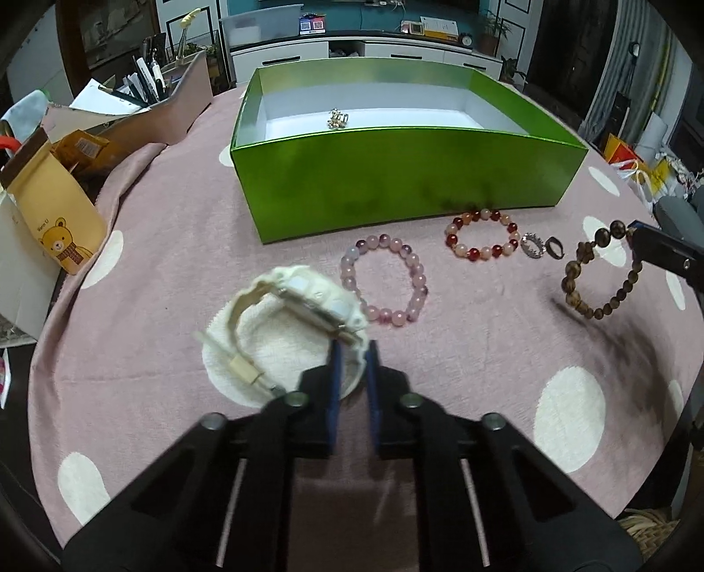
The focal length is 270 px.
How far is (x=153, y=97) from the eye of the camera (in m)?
0.22

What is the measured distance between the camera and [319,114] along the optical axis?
0.28 meters

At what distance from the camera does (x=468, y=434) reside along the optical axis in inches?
2.64

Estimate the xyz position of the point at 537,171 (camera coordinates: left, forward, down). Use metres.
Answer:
(-0.144, 0.162, -0.083)

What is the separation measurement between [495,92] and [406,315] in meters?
0.30

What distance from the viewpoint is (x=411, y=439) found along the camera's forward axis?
6.6cm

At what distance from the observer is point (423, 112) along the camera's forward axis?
0.29m

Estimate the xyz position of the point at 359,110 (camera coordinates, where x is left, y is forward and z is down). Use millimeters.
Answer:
(-9, 284, -205)

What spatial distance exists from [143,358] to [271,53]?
1.77 metres

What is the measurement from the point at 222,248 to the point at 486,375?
0.18 m

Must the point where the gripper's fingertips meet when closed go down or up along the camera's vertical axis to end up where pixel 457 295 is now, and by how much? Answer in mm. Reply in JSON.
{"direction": "up", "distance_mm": 25}

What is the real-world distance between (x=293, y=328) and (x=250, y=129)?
0.14 metres

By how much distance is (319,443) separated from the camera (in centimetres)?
6.5

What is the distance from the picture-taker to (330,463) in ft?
0.34

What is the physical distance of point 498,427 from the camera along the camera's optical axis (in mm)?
62

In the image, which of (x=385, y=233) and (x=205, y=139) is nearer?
(x=385, y=233)

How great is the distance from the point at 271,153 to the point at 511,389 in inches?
6.95

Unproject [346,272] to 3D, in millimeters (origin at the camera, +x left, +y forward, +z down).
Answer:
(4, 159, -4)

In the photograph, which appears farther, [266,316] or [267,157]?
[266,316]

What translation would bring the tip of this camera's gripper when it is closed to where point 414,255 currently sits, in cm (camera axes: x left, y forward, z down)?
(-3.8, 3.0, -4.9)

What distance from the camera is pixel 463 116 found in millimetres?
296

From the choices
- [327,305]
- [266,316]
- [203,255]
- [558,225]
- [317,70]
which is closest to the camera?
[327,305]

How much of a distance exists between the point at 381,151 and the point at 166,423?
0.19 m

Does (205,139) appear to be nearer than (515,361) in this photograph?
No

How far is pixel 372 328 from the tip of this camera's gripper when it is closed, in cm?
1.9

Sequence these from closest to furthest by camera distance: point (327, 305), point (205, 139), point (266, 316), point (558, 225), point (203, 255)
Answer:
point (327, 305)
point (266, 316)
point (203, 255)
point (558, 225)
point (205, 139)

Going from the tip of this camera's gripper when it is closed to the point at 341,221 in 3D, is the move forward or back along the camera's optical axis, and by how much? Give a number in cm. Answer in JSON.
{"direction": "forward", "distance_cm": 4.0}
